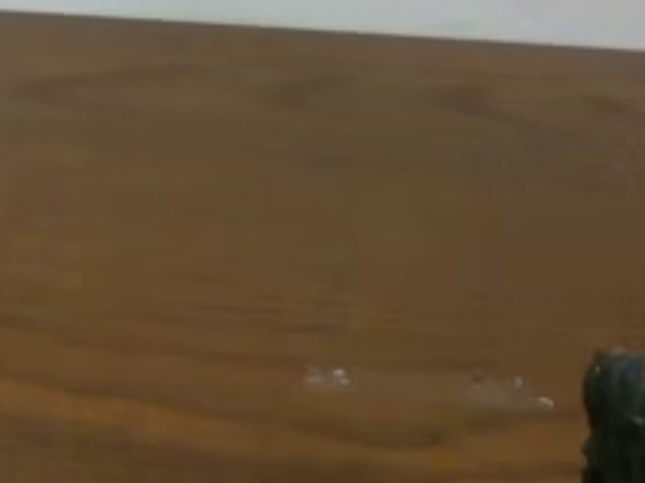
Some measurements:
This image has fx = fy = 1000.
Where along the depth axis is the point at (47,123), counting from the camera? Answer in m.
0.490 m.
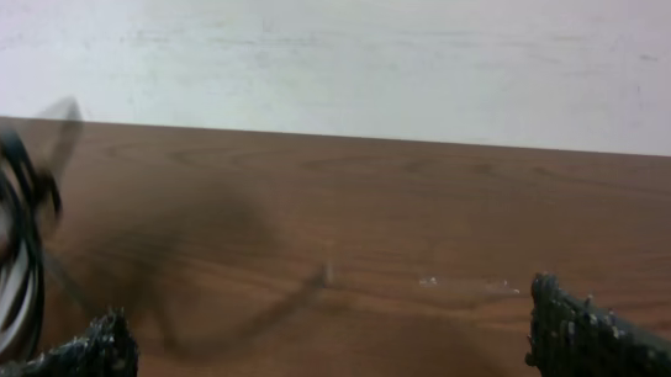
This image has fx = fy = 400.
Where along the depth axis is the point at (485,142), counting from the camera? Answer in m.
0.599 m.
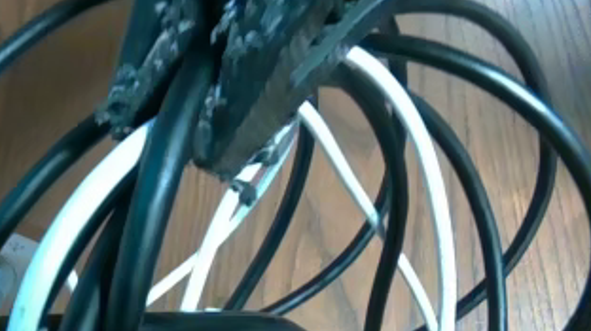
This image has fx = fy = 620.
Where along the depth axis is the point at (442,99), counting from the camera? Answer in m.
0.396 m.
